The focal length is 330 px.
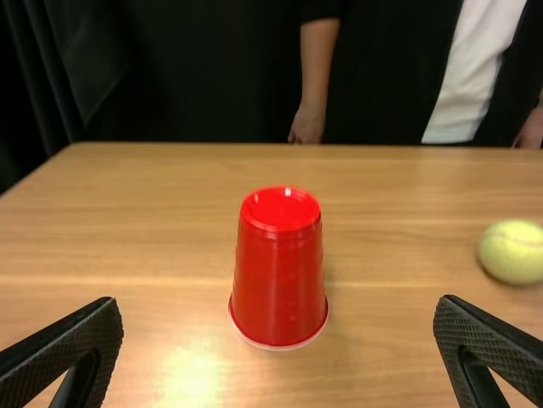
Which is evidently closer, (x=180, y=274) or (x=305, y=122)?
(x=180, y=274)

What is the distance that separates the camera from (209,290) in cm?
33.4

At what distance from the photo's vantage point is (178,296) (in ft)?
1.072

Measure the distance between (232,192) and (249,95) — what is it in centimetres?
26.1

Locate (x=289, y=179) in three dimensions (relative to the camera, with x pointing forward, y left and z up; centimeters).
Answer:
(52.3, -2.4, 3.6)

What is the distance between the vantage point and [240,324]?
0.953 feet

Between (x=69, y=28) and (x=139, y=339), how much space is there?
59.3cm

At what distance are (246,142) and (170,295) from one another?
44.3 cm

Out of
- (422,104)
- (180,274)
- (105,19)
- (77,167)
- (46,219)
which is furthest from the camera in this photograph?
(422,104)

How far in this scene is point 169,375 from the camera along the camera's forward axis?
0.259 metres

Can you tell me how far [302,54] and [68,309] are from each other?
56.5cm

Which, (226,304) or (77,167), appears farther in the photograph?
(77,167)

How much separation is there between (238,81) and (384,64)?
0.280 metres

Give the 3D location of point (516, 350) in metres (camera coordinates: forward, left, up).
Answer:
(0.061, -0.045, -0.027)

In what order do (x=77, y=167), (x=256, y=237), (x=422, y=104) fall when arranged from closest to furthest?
(x=256, y=237), (x=77, y=167), (x=422, y=104)

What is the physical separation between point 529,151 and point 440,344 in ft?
2.329

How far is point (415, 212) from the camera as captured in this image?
1.476 feet

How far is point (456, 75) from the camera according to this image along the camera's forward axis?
621 millimetres

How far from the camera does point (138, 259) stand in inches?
14.55

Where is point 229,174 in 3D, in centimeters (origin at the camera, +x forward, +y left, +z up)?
(53.5, 7.2, 4.5)

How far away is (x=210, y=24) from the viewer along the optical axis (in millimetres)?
596

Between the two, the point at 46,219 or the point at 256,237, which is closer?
the point at 256,237

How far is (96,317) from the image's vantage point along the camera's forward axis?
7.2 centimetres
